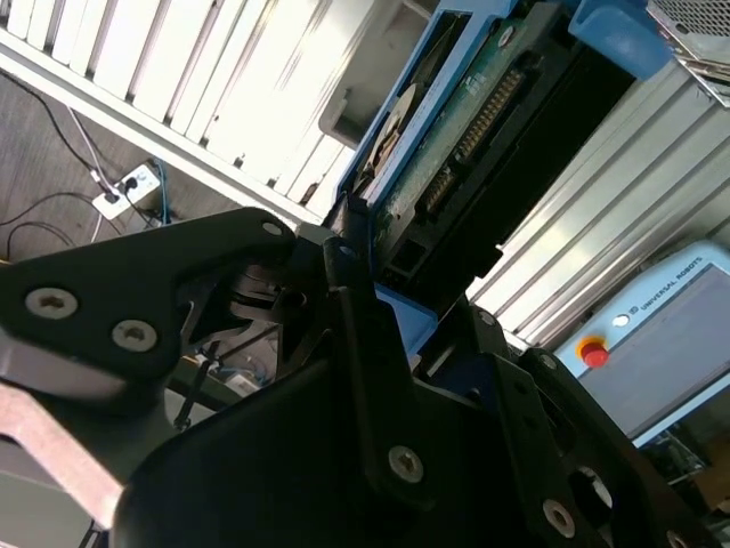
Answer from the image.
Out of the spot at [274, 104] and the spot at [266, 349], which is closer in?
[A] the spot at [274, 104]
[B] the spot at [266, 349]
[A] the spot at [274, 104]
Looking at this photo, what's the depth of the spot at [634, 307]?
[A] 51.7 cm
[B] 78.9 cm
[A] 51.7 cm
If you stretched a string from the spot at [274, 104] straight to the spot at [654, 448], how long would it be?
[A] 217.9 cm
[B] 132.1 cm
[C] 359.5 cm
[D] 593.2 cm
[A] 217.9 cm
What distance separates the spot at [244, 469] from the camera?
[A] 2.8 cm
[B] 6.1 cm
[B] 6.1 cm
